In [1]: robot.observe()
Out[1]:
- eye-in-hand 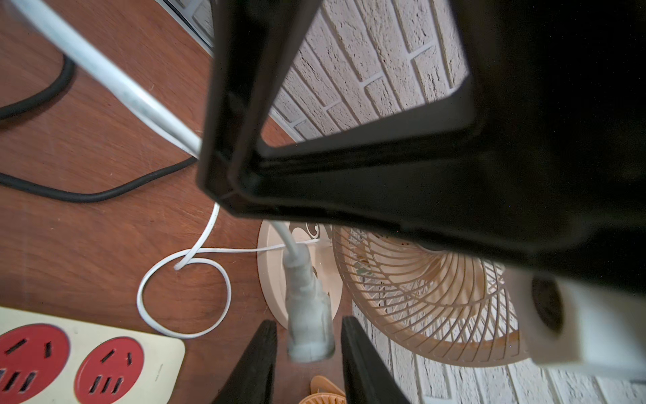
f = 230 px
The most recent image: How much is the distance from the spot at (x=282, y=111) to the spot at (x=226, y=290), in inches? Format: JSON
{"result_in": 14.4}
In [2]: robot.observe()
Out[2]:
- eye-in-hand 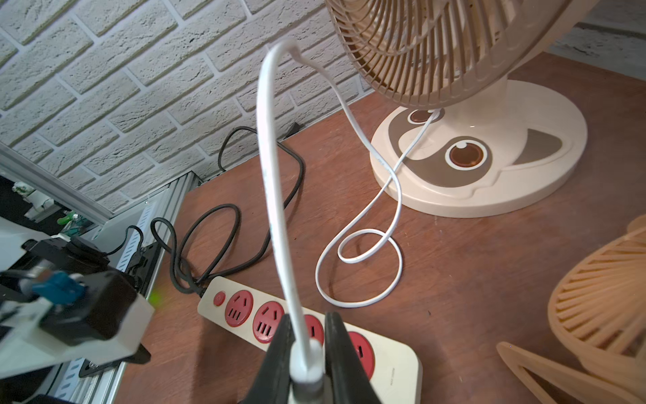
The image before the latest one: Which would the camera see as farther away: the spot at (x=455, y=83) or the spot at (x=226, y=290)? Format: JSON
{"result": "spot at (x=455, y=83)"}
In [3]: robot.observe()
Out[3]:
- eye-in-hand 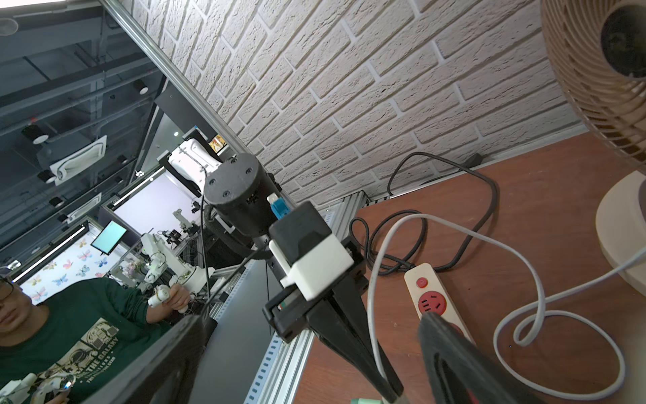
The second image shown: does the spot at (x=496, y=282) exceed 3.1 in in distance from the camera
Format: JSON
{"result": true}
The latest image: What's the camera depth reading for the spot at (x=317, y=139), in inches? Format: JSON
{"result_in": 26.7}
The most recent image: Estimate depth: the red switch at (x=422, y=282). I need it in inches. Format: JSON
{"result_in": 14.0}
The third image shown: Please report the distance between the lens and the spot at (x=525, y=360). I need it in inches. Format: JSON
{"result_in": 9.5}
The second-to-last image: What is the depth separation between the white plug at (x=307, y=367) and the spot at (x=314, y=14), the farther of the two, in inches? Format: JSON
{"result_in": 14.0}
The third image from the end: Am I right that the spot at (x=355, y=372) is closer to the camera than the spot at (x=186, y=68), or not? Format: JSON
{"result": true}
